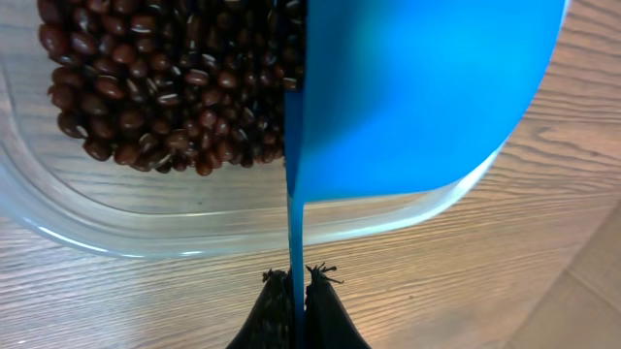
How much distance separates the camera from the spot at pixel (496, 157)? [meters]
Estimated at 0.256 m.
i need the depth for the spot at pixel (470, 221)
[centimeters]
29.3 cm from the camera.
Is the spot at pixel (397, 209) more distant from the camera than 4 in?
yes
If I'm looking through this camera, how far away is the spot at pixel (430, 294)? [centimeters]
Maybe 34.0 cm.
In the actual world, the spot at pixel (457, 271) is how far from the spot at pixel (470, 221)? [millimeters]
approx 76 mm
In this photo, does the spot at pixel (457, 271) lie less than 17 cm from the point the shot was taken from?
no
